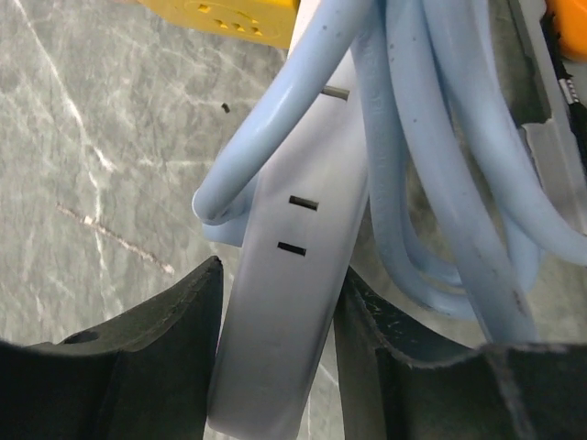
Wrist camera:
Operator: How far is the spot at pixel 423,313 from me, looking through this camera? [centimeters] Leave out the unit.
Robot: 17.9
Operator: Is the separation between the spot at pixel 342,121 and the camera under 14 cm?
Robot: yes
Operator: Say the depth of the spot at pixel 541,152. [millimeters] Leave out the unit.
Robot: 130
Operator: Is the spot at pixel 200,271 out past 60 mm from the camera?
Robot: yes
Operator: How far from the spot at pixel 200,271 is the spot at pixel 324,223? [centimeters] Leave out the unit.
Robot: 4.4
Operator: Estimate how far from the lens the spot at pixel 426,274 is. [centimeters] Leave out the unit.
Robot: 12.2
